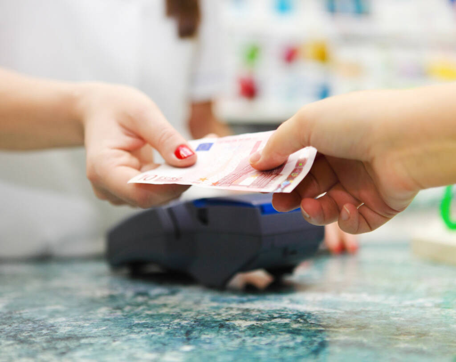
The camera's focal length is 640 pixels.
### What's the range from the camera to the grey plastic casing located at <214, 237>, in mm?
472

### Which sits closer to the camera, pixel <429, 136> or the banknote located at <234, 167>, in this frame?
pixel <429, 136>

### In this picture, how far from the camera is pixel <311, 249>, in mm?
462

